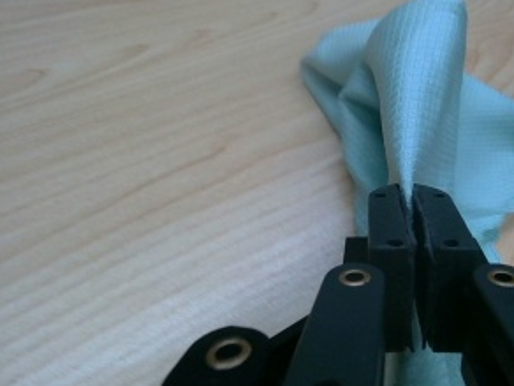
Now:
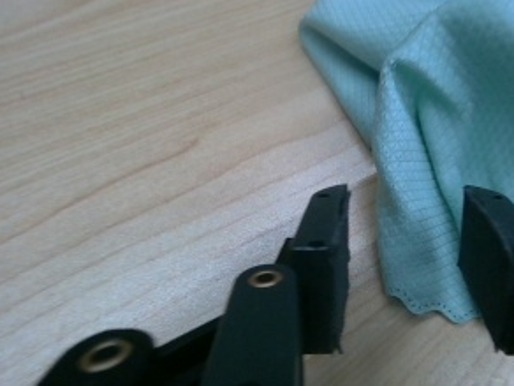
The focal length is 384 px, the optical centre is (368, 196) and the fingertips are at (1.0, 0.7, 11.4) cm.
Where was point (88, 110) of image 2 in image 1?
[144, 128]
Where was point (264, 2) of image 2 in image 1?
[271, 50]
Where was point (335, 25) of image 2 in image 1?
[326, 63]
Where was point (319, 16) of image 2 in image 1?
[316, 57]
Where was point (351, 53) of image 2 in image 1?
[337, 83]
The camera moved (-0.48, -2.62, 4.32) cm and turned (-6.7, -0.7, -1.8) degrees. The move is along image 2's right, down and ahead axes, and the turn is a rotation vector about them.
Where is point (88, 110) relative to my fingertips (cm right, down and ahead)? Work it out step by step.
In image 1: (144, 128)
Lens distortion: small
Without the rotation = (144, 128) rotated by (6.7, 0.7, 1.8) degrees = (147, 74)
Parallax in x = 147 − 88 = 59 px
Pixels from centre = 147 − 368 = -221 px
Depth = (focal length × move right − pixels from centre × move ahead) / parallax = (384 × (-0.48) − (-221) × 4.32) / 59 = (-184.32 − (-954.72)) / 59 = 770.4 / 59 = 13.1 cm
Right of the camera ≈ -9.7 cm
Down from the camera ≈ -3.0 cm
From the fingertips = (right, down, depth) − fingertips = (-9.7, -3.0, 13.1) − (1.0, 0.7, 11.4) = (-10.7, -3.7, 1.7) cm
If I closed now, would that point be between the fingertips? no
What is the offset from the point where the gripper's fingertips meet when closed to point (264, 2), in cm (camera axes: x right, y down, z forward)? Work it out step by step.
In image 1: (271, 50)
Lens distortion: small
Without the rotation = (271, 50) rotated by (6.7, 0.7, 1.8) degrees = (276, -7)
Parallax in x = 276 − 264 = 12 px
Pixels from centre = 276 − 368 = -92 px
Depth = (focal length × move right − pixels from centre × move ahead) / parallax = (384 × (-0.48) − (-92) × 4.32) / 12 = (-184.32 − (-397.44)) / 12 = 213.12 / 12 = 17.8 cm
Right of the camera = (x − centre x) × depth / focal length = (264 − 368) × 17.8 / 384 = -4.8 cm
Down from the camera = (y − centre y) × depth / focal length = (2 − 196) × 17.8 / 384 = -9.0 cm
From the fingertips = (right, down, depth) − fingertips = (-4.8, -9.0, 17.8) − (1.0, 0.7, 11.4) = (-5.8, -9.7, 6.4) cm
If I closed now, would that point be between the fingertips? no
